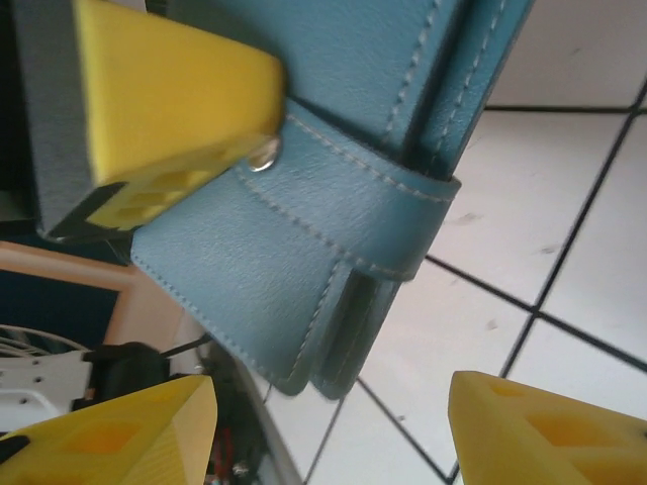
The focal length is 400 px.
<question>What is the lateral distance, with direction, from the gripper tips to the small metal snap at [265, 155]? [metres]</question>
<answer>left 0.014</answer>
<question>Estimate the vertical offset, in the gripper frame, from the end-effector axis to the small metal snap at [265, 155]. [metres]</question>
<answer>up 0.053</answer>
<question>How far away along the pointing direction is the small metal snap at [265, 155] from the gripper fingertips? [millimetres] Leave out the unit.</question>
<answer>13</answer>
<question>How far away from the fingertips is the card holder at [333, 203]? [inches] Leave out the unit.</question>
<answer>1.8</answer>
